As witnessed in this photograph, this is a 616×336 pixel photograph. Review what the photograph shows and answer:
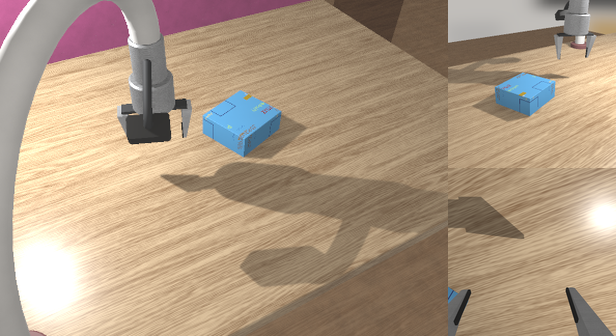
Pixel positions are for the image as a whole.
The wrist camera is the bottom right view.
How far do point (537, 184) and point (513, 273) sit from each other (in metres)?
0.128

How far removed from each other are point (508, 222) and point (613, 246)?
0.143 m

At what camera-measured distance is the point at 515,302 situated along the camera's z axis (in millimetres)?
266

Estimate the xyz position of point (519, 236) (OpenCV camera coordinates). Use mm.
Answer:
(-16, -20, 202)

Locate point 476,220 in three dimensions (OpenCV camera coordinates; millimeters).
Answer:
(-70, -39, 191)

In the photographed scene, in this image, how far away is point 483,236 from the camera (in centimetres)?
20.3

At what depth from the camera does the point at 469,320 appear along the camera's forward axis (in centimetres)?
29.2

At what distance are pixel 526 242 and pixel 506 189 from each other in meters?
0.069

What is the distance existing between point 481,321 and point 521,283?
0.415ft

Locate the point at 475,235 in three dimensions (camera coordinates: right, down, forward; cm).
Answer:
(-7.4, -2.2, 20.1)

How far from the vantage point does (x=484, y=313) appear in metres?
0.281

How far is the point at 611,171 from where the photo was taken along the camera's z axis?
0.164 m

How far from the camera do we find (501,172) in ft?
0.540

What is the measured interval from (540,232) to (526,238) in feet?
0.067

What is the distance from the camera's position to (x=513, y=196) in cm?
17.7

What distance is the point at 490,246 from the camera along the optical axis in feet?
0.690

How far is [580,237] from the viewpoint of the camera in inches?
8.00
